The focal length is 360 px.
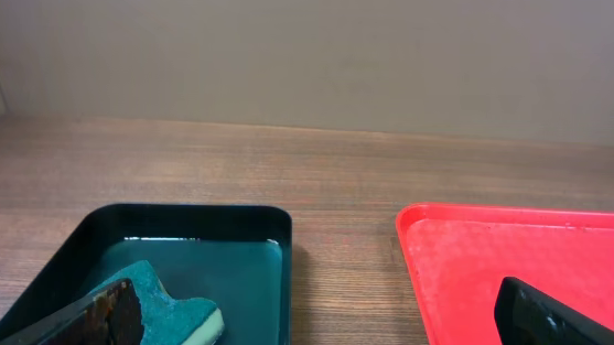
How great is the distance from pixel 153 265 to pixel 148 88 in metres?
0.363

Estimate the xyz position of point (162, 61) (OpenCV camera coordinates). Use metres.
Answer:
(-0.226, -0.175, 0.566)

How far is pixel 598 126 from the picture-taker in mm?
598

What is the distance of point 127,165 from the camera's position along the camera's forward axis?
0.481 metres

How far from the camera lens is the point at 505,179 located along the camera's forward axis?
49.6cm

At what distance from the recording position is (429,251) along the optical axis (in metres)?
0.358

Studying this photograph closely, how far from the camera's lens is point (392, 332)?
0.279m

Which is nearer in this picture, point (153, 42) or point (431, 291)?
point (431, 291)

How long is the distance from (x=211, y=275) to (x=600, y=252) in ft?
1.306

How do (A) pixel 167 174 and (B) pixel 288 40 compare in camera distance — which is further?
(B) pixel 288 40

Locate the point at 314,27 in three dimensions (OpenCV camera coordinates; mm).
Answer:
(12, -217, 533)

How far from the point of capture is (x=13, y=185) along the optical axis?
431mm

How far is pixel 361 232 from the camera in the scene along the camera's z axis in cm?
38.3

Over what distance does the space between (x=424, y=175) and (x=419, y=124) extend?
148 millimetres

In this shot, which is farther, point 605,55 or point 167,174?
point 605,55

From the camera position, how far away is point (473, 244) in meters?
0.370

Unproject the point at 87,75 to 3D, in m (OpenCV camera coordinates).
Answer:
(-0.352, -0.156, 0.582)

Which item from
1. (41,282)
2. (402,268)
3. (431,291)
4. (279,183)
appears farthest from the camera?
(279,183)

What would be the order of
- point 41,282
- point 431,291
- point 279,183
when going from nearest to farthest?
point 41,282, point 431,291, point 279,183

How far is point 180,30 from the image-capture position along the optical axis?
54.2 cm

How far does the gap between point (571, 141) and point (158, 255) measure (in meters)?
0.684

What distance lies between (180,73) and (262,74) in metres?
0.132

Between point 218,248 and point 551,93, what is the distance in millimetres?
575
